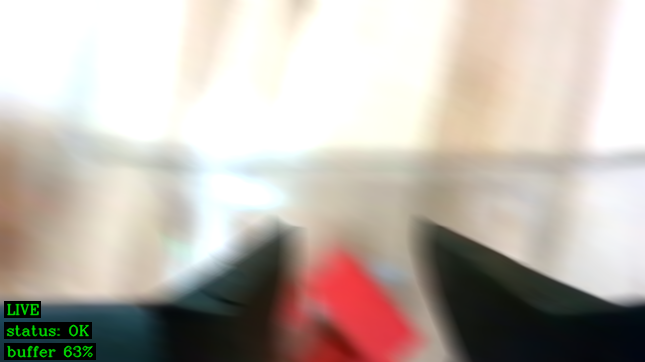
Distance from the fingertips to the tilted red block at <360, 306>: 7.7 cm.
